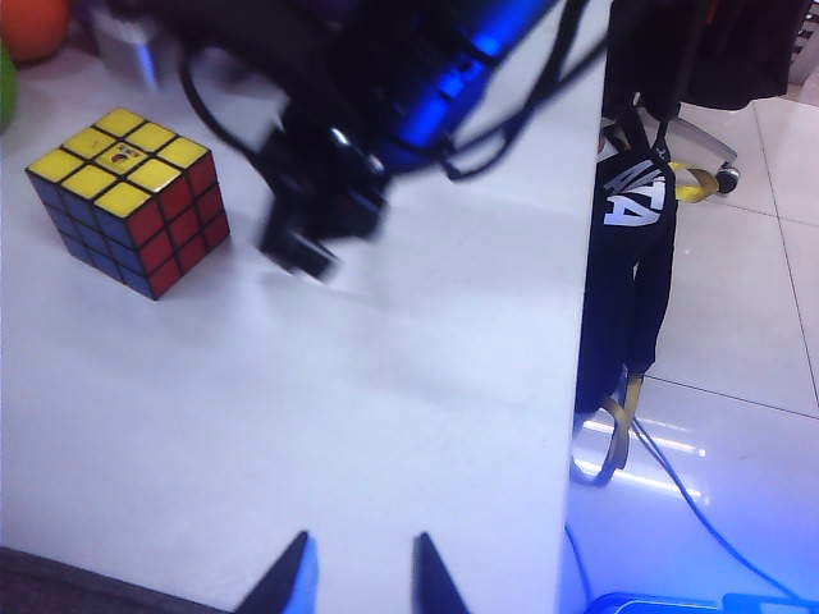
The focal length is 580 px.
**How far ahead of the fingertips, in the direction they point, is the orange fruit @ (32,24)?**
0.328 meters.

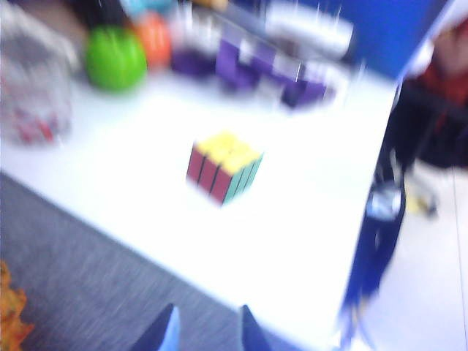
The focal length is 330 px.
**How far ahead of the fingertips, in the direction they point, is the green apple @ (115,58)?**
0.370 meters.

